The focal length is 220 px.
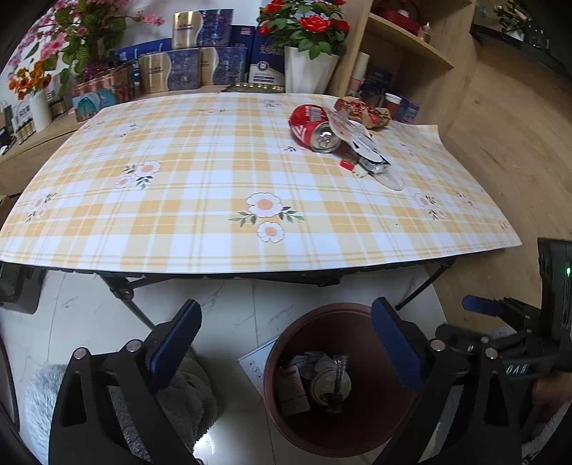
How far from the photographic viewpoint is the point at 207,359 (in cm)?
52.3

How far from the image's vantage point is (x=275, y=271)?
0.609 ft

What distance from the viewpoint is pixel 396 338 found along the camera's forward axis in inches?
3.06

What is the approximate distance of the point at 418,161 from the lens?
42.6 centimetres

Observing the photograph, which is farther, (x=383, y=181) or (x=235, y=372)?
(x=235, y=372)

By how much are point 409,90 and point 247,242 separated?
1036 mm

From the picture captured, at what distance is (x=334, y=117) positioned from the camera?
33.0 cm

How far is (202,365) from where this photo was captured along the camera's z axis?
506 mm

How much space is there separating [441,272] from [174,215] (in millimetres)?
672

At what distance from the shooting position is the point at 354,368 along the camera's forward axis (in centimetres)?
41.8

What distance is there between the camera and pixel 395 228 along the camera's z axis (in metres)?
0.251

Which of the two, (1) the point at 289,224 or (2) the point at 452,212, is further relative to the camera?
(2) the point at 452,212

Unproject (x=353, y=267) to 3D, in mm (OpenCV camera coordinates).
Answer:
(66, 28, 203)

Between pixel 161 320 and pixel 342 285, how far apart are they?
622mm

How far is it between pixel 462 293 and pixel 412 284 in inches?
9.32

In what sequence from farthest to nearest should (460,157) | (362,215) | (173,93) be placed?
(460,157)
(173,93)
(362,215)

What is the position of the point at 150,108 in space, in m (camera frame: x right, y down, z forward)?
(-0.326, -0.315, 0.393)

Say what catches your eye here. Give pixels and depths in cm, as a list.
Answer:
- crumpled red-and-brown bag (364, 112): 43.6 cm
- brown bin (282, 421): 21.2 cm
- white pot (307, 73): 52.6 cm
- crushed red can (311, 129): 29.9 cm
- table (107, 246): 16.3 cm
- white printed wrapper (357, 137): 31.9 cm
